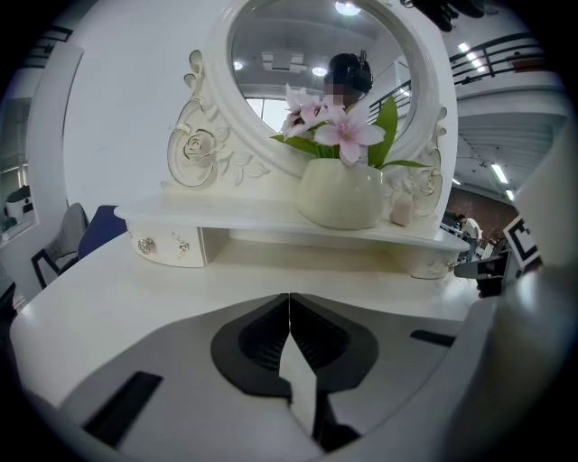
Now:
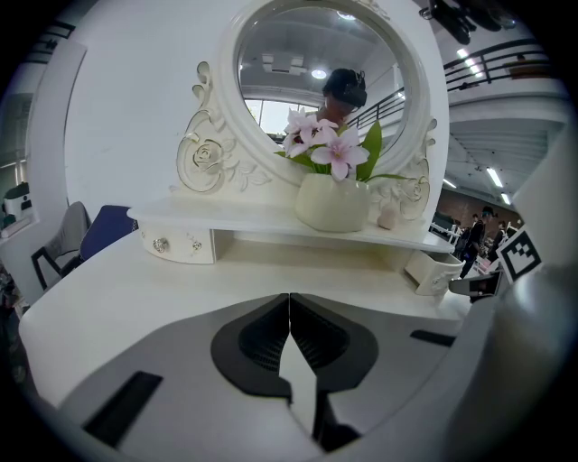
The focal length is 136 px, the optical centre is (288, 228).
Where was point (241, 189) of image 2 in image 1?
[236, 182]
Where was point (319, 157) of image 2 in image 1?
[324, 137]
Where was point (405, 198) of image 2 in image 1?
[418, 191]
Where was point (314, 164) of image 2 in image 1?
[318, 147]
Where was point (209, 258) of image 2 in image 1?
[199, 260]
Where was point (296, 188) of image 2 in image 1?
[298, 179]
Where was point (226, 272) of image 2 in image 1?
[218, 276]
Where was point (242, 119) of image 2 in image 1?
[236, 106]
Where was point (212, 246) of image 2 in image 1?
[202, 247]
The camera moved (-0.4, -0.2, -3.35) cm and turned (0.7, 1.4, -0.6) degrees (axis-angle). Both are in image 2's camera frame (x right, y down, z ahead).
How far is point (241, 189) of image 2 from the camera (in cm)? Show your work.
Match in image 1: (236, 182)
Lens distortion: small
Corrected for the turn = (236, 182) rotated by (-0.7, -1.4, 0.6) degrees = (233, 183)
Shift in x = 233 - 241 = -8 px, too small to triangulate
Estimated depth: about 28.1 cm
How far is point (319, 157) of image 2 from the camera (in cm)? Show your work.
Match in image 1: (324, 137)
Lens distortion: too large to triangulate
Estimated depth: about 15.8 cm
